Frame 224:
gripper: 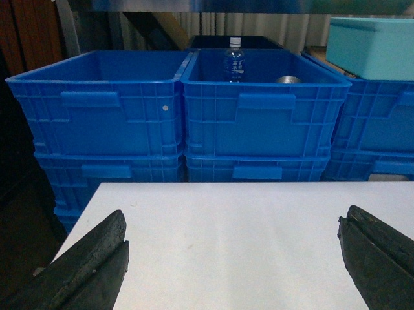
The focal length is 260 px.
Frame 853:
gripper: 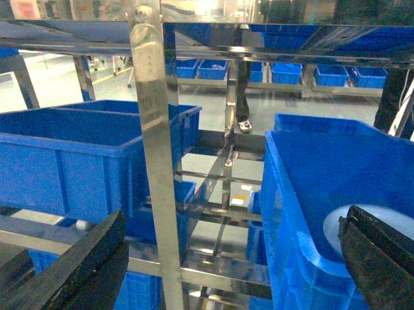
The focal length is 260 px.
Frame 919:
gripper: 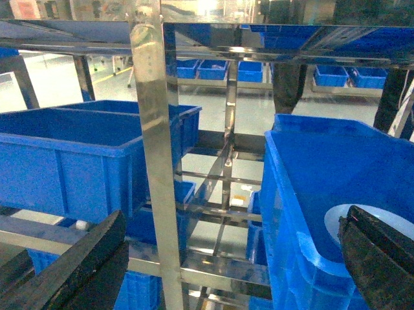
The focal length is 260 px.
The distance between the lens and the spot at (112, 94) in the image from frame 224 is 46.3 cm.
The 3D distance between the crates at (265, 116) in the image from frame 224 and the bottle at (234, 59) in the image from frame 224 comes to 32.5 cm.
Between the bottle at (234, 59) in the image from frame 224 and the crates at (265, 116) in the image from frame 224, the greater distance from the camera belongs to the bottle.
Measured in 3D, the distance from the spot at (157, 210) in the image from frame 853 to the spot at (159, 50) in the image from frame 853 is 22.3 cm.
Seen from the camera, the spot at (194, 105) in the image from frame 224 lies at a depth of 49.4 cm.
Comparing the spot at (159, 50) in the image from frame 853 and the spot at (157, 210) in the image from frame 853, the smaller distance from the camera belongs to the spot at (159, 50) in the image from frame 853.
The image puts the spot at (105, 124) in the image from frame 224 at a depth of 50.4 cm.
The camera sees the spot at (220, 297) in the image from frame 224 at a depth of 33.9 cm.
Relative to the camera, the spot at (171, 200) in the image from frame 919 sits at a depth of 37.1 cm.
